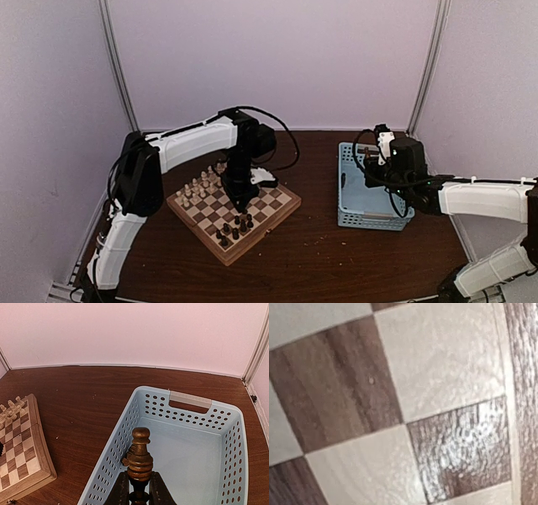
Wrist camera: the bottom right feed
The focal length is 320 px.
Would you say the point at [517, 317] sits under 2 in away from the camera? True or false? False.
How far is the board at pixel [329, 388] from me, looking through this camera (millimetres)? 80 mm.
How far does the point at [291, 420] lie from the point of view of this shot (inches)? 3.2 in.
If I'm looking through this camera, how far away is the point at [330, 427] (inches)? 3.3 in.
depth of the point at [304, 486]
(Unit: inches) 3.5 in.
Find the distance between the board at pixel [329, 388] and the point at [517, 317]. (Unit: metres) 0.053 m.
